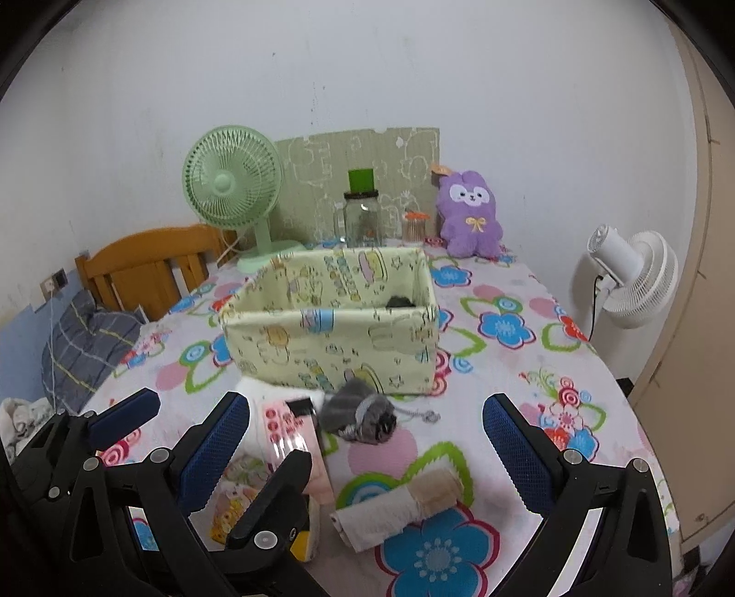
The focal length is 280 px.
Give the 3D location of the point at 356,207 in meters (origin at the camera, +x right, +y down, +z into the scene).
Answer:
(-0.017, -0.211, 0.531)

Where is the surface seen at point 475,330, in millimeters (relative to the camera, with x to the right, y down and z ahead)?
(140, 20, 341)

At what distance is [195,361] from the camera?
33.1cm

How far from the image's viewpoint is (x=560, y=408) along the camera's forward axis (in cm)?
22.1

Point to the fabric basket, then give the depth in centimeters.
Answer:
(331, 331), 22.7 centimeters

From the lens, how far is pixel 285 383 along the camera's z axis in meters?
0.265

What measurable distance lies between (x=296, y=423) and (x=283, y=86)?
2.359 ft

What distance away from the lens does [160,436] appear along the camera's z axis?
8.83 inches

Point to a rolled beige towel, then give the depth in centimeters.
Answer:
(399,510), 15.6 centimeters

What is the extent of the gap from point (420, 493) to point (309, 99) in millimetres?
750

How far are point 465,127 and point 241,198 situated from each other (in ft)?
1.704

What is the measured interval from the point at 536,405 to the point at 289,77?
2.597 feet

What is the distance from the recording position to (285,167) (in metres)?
0.620

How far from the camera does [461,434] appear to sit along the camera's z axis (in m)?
0.220

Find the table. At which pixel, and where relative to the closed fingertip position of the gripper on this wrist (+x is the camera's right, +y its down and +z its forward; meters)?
[528,367], offset (0.180, 0.022, 0.146)

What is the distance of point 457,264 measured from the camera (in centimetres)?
52.4

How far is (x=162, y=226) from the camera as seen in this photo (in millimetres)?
704

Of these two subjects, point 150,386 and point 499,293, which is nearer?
point 150,386

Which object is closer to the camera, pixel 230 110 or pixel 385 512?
pixel 385 512
